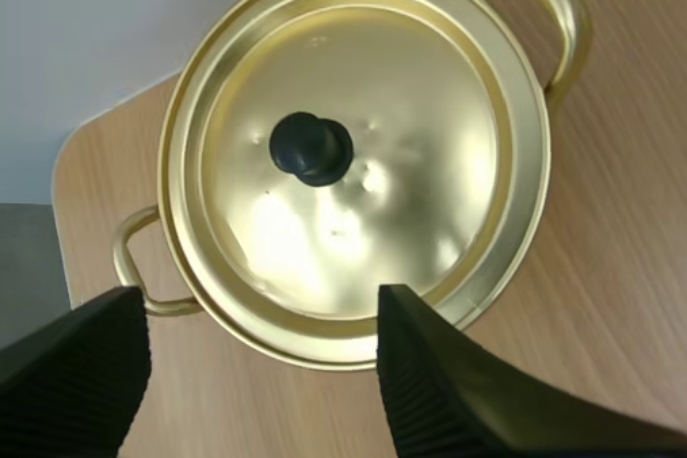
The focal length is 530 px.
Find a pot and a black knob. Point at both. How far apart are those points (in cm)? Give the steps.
Pot: at (527, 209), depth ≈ 18.6 cm
Black knob: at (310, 148), depth ≈ 19.4 cm
Difference in the image plane ≈ 8.0 cm
Depth difference = 19.4 - 18.6 = 0.8 cm
Distance = √(difference in the image plane² + depth difference²) = √(8.0² + 0.8²) = 8.0 cm
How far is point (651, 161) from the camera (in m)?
0.235
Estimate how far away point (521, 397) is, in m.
0.064
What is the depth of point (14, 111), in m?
0.329
